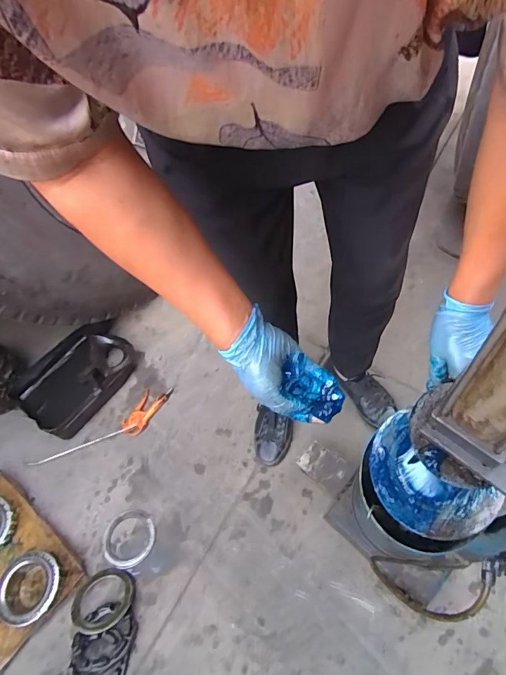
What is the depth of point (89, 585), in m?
0.878
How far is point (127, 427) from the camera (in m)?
1.084
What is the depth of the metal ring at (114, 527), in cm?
96.7
